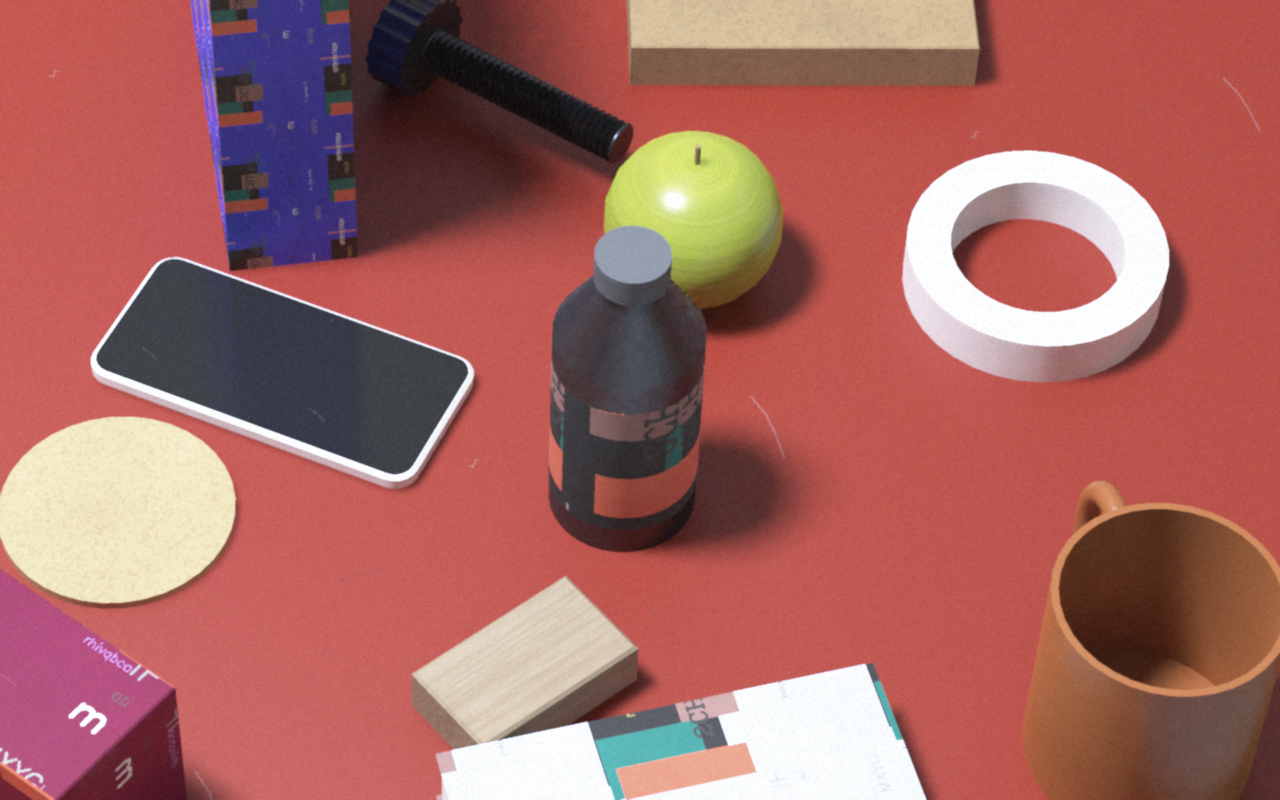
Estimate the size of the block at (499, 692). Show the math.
Physical size ≈ 8.1 cm
Endpoints: (438, 732), (610, 622)
Apparent size = √((610 − 438)² + (732 − 622)²) = 204 px
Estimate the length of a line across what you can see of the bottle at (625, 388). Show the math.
Physical size ≈ 6.0 cm
Endpoints: (551, 386), (702, 391)
Apparent size = √((702 − 551)² + (391 − 386)²) = 151 px
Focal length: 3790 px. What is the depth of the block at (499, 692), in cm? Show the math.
Distance = focal length × physical size ÷ apparent size = 3790 × 8.1 ÷ 204 = 150.5 cm
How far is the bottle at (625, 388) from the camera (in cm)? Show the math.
Distance = focal length × physical size ÷ apparent size = 3790 × 6.0 ÷ 151 = 150.6 cm
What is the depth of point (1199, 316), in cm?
164.7
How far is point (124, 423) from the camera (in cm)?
158.3
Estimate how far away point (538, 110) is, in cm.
167.5
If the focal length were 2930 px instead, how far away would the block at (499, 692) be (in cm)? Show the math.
Distance = focal length × physical size ÷ apparent size = 2930 × 8.1 ÷ 204 = 116.3 cm
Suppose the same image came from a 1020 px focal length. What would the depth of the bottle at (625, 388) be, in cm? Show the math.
Distance = focal length × physical size ÷ apparent size = 1020 × 6.0 ÷ 151 = 40.5 cm
